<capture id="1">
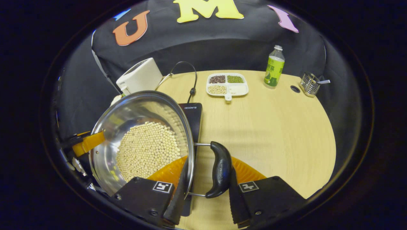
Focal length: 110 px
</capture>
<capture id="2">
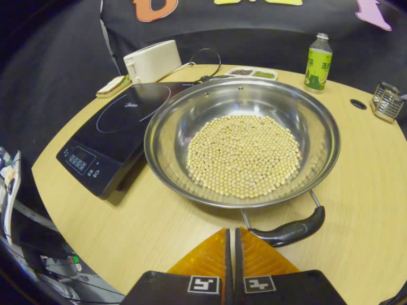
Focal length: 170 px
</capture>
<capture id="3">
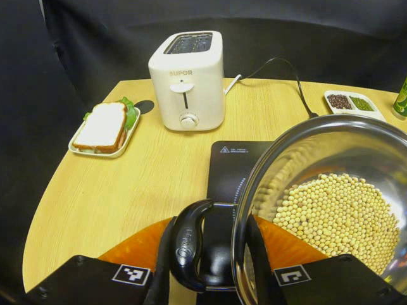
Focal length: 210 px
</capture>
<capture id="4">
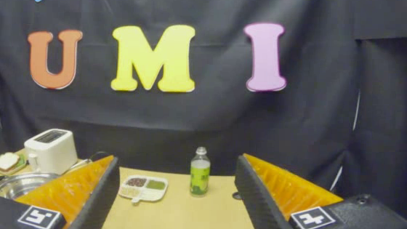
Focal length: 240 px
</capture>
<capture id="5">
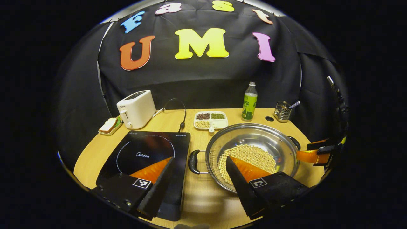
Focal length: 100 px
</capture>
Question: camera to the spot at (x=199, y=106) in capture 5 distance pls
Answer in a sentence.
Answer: The z-distance from the camera to the spot at (x=199, y=106) in capture 5 is 67.0 cm.

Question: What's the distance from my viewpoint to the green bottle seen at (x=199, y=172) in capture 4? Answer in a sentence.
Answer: The camera is separated from the green bottle seen at (x=199, y=172) in capture 4 by 71.1 cm.

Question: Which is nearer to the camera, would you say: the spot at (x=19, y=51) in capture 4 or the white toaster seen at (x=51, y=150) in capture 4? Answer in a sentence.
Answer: Comparing the spot at (x=19, y=51) in capture 4 with the white toaster seen at (x=51, y=150) in capture 4, the nearer to the camera is the white toaster seen at (x=51, y=150) in capture 4.

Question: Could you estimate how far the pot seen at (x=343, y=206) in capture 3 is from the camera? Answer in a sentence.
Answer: In camera coordinates, the pot seen at (x=343, y=206) in capture 3 has a depth of 17.6 cm.

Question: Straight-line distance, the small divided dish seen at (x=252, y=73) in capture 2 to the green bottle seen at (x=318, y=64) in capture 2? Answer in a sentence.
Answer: The direct distance between the small divided dish seen at (x=252, y=73) in capture 2 and the green bottle seen at (x=318, y=64) in capture 2 works out to 21.6 cm.

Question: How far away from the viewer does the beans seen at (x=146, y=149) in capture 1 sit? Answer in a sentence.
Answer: The beans seen at (x=146, y=149) in capture 1 has a depth from the camera of 18.8 cm.

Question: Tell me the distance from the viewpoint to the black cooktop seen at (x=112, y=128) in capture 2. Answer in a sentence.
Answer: The z-distance from the camera to the black cooktop seen at (x=112, y=128) in capture 2 is 32.5 cm.

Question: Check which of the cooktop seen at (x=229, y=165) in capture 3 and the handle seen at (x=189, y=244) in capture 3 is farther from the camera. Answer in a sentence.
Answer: Out of the cooktop seen at (x=229, y=165) in capture 3 and the handle seen at (x=189, y=244) in capture 3, the one further from the camera is the cooktop.

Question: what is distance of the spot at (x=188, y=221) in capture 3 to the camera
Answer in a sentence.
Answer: Seen from the camera, the spot at (x=188, y=221) in capture 3 lies at a depth of 12.7 cm.

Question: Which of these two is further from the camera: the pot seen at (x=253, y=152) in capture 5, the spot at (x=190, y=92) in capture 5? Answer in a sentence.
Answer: Comparing the spot at (x=190, y=92) in capture 5 and the pot seen at (x=253, y=152) in capture 5, the more distant object is the spot at (x=190, y=92) in capture 5.

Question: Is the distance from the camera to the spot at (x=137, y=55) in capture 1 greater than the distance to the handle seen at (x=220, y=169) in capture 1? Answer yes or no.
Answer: Yes.

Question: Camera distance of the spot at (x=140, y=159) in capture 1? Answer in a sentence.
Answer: The spot at (x=140, y=159) in capture 1 appears at a camera distance of 17.1 cm.

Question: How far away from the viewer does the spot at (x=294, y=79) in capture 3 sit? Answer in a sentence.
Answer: The camera is separated from the spot at (x=294, y=79) in capture 3 by 53.5 cm.

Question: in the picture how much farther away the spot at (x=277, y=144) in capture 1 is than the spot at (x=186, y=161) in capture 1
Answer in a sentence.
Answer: The additional distance from the camera to the spot at (x=277, y=144) in capture 1, beyond the spot at (x=186, y=161) in capture 1, is 10.8 cm.

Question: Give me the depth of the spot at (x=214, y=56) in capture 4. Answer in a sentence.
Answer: Looking through the camera, the spot at (x=214, y=56) in capture 4 is about 91.3 cm away.

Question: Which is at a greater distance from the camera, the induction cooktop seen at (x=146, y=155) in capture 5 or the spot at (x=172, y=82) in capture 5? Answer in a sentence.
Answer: Of the induction cooktop seen at (x=146, y=155) in capture 5 and the spot at (x=172, y=82) in capture 5, the one farther from the camera is the spot at (x=172, y=82) in capture 5.

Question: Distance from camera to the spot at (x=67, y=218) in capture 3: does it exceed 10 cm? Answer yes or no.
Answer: Yes.

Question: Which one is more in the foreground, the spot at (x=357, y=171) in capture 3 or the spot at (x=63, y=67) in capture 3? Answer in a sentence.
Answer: When the spot at (x=357, y=171) in capture 3 and the spot at (x=63, y=67) in capture 3 are compared by distance to the camera, the closer is the spot at (x=357, y=171) in capture 3.

